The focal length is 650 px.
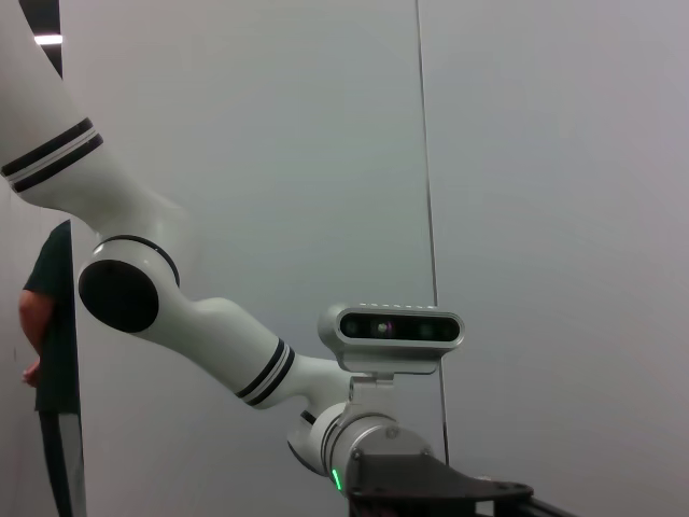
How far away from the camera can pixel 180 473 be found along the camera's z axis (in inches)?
28.68

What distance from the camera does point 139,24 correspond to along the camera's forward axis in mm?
754

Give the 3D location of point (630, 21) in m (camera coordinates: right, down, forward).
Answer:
(0.322, -0.277, 0.762)

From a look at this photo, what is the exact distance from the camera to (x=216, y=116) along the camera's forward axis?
75.0 centimetres

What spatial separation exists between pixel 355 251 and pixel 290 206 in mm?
91

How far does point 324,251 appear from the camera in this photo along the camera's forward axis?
74.3 cm

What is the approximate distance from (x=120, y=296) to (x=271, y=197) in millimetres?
309

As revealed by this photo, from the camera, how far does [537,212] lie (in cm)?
75.1

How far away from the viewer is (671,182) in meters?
0.76

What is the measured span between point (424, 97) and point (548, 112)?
0.14m

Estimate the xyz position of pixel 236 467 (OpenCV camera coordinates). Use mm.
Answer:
(-128, 231, 730)

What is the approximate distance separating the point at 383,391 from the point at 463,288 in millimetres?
306

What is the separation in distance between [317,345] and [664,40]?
534 mm

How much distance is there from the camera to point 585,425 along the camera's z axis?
0.74 metres

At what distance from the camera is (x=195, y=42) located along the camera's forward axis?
29.66 inches

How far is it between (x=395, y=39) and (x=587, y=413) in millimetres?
478

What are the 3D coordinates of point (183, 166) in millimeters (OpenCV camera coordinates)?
(-192, -107, 746)

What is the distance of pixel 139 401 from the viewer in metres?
0.73
